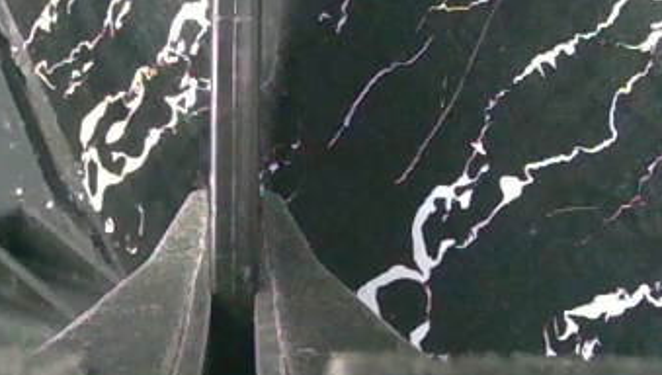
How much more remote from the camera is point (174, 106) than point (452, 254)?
Something like 7.7 centimeters.
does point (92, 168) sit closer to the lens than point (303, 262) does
No
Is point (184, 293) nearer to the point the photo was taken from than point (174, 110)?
Yes
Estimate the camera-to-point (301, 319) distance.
8.9 centimeters from the camera.
